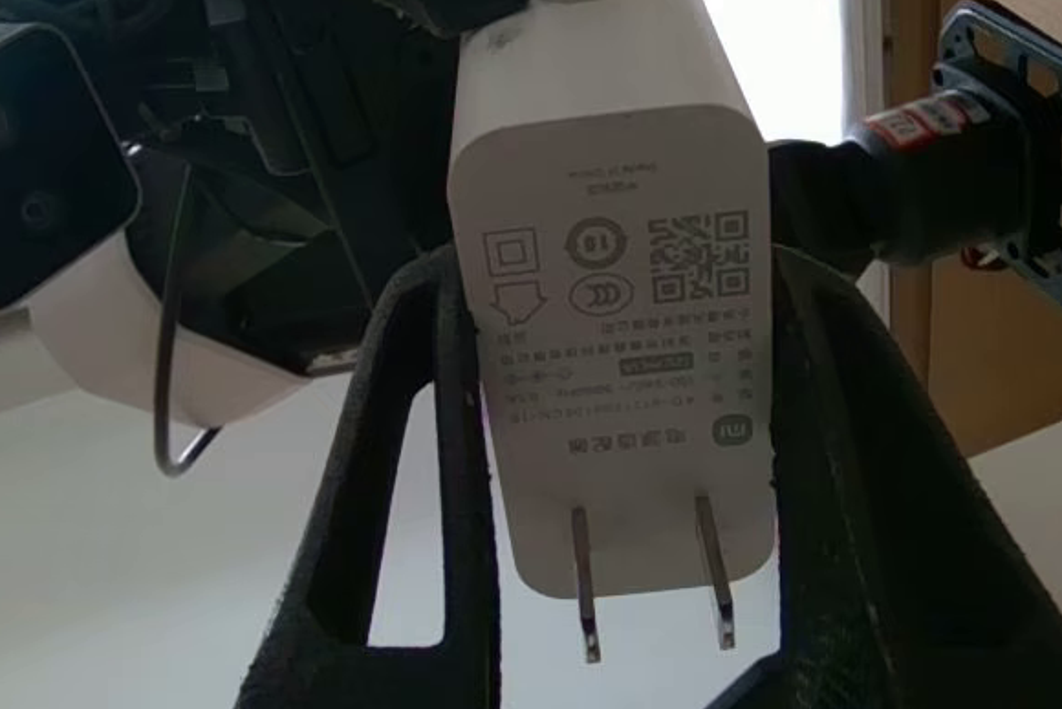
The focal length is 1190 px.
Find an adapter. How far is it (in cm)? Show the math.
Location: (612, 167)
Endpoints: (476, 324), (771, 295)
Size in pixels = √((771 - 476)² + (324 - 295)²) = 296 px
Actual size ≈ 3.0 cm
Distance from the camera = focal length · actual size / size in pixels = 1190 · 3.0 / 296 = 12.1 cm
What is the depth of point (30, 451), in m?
2.60
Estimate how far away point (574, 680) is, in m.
2.01
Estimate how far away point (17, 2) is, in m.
0.23
